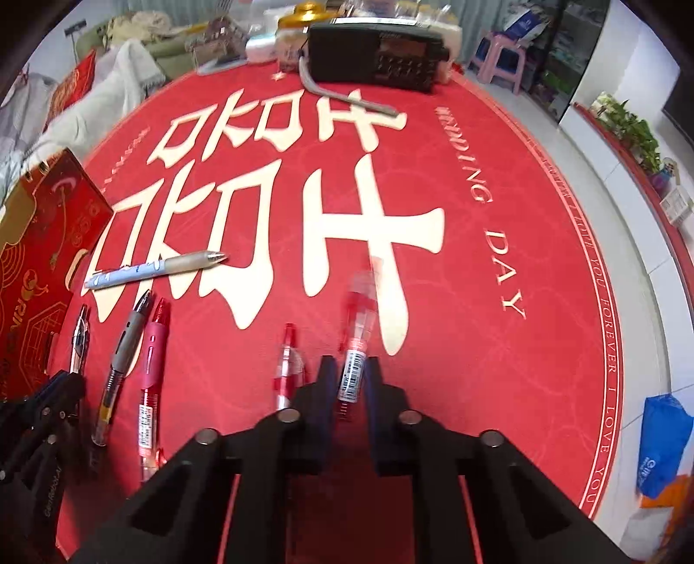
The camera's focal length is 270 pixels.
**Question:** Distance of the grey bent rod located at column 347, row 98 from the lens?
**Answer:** approx. 22.7 cm

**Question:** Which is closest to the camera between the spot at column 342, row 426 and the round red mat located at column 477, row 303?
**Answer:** the spot at column 342, row 426

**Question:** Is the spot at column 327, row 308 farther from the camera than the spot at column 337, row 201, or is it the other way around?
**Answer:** the spot at column 337, row 201

